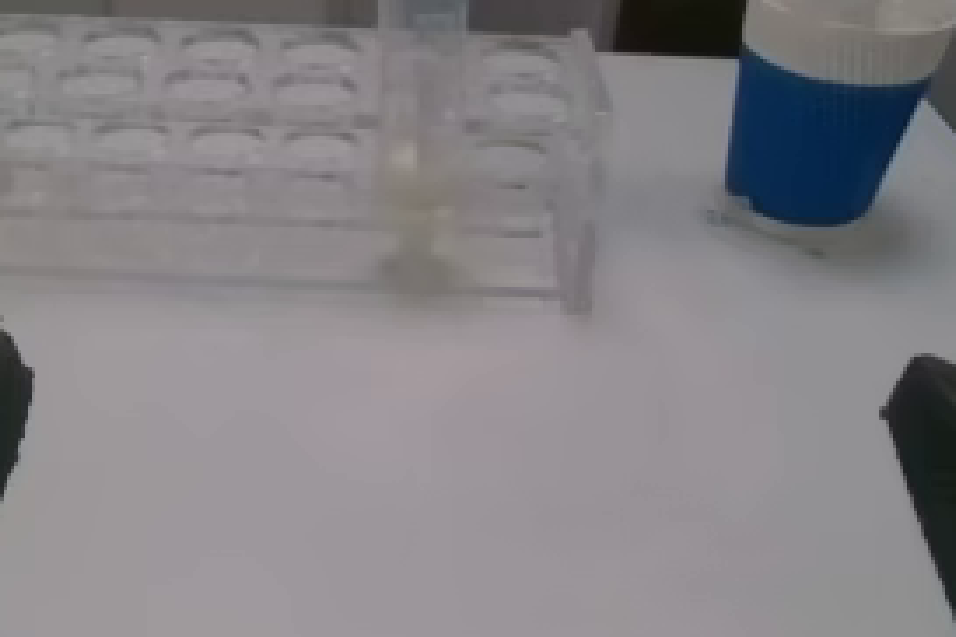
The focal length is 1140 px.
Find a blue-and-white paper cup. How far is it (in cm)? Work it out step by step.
Position in the image: (849, 19)
Edges: (739, 83), (917, 103)
Size in pixels = √((917 − 739)² + (103 − 83)²) = 179 px
Physical size ≈ 6.4 cm
Distance from the camera = focal length × physical size ÷ size in pixels = 1140 × 6.4 ÷ 179 = 40.8 cm
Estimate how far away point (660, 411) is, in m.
0.371
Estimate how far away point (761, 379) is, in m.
0.386
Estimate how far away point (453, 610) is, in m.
0.304
